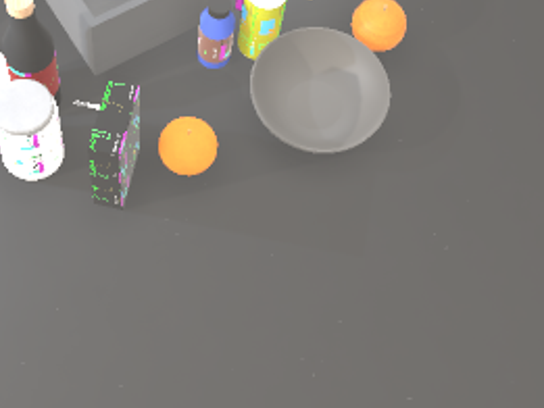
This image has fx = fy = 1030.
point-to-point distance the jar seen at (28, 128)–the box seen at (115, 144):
0.11 metres
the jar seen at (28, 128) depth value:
1.18 metres
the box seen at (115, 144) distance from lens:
1.15 metres
